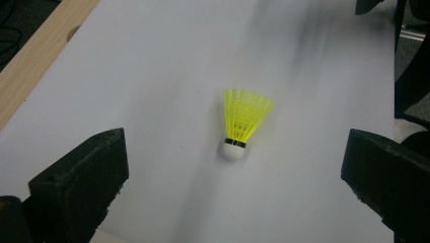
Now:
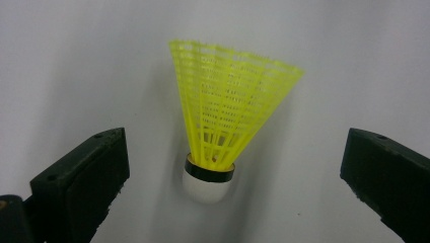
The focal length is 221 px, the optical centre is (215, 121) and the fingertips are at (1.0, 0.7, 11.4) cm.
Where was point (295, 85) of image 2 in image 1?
[272, 108]
